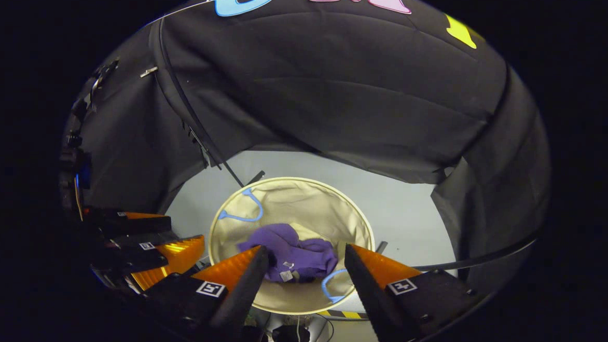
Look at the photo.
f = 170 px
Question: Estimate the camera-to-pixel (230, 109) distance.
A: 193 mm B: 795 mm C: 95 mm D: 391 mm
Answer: B

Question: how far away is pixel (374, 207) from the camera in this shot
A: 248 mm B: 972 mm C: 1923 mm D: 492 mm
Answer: B

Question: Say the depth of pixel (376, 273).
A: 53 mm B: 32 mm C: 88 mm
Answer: C

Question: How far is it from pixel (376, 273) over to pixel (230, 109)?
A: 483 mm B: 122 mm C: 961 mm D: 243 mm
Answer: C

